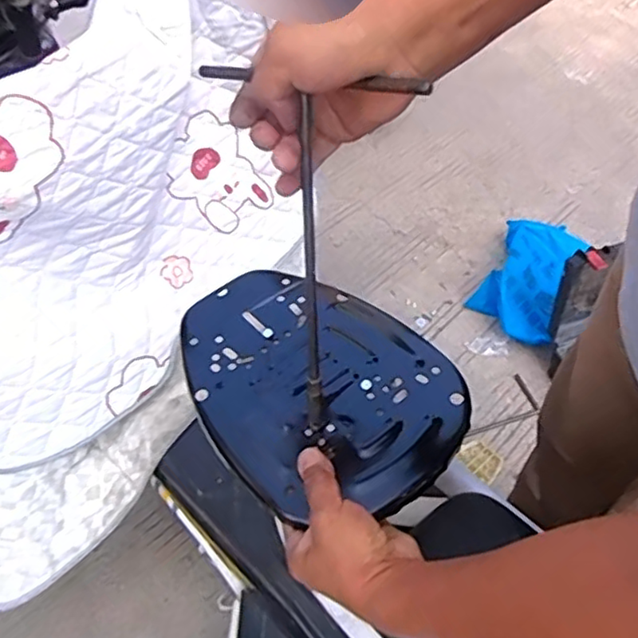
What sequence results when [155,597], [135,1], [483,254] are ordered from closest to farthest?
[135,1]
[155,597]
[483,254]

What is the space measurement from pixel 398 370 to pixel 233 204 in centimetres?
52.6

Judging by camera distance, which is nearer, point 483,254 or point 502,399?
point 502,399

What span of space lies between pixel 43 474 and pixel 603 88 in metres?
2.018

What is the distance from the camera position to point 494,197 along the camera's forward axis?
1803mm

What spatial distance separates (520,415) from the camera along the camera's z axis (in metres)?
1.344

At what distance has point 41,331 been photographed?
79.9cm

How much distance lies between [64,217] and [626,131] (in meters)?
1.804

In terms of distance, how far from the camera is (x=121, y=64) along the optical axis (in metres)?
0.740

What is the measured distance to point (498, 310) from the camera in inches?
58.54

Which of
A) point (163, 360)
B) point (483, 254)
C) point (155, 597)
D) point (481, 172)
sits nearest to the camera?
point (163, 360)

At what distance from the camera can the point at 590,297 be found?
52.07 inches

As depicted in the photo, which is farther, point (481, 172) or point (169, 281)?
point (481, 172)

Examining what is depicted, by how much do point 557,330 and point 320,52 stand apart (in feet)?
3.690

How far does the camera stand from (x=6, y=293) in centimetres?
77.8

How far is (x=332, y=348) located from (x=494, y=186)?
4.512 feet

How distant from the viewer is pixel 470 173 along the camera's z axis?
1.841 meters

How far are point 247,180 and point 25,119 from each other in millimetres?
387

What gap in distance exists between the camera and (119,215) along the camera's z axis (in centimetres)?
83.1

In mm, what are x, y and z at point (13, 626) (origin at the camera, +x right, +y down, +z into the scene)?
(-519, 523, 1060)

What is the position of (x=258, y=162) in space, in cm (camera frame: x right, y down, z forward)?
(-9.8, -25.6, 101.8)

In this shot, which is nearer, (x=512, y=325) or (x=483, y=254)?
(x=512, y=325)

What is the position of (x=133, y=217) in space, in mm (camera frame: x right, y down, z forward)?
(-253, -139, 852)
